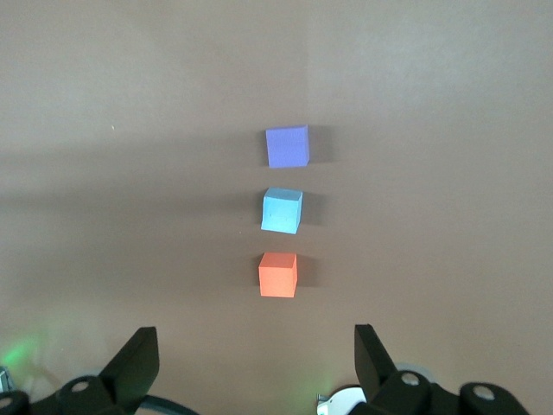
Which is nearer to the camera, would you say: the spot at pixel x=59, y=372 or the spot at pixel x=276, y=143?
Answer: the spot at pixel x=276, y=143
Report the point-to-point distance between the spot at pixel x=60, y=188 and the spot at pixel x=254, y=234.
Answer: ~42.5 cm
Range to the spot at pixel x=75, y=287?
Answer: ~78.1 cm
Calculate the distance from the spot at pixel x=75, y=287 to the spot at pixel x=59, y=372.
Answer: ~30.3 cm
Is the spot at pixel x=364, y=349 located more distant from the camera compared to the spot at pixel x=60, y=188? Reply YES or NO.
Answer: NO
If I'm looking through this camera, how far away is the spot at pixel x=254, y=234?
Answer: ~65.0 cm
what is distance of the spot at pixel x=95, y=97 to the camera
Answer: ~61.7 cm
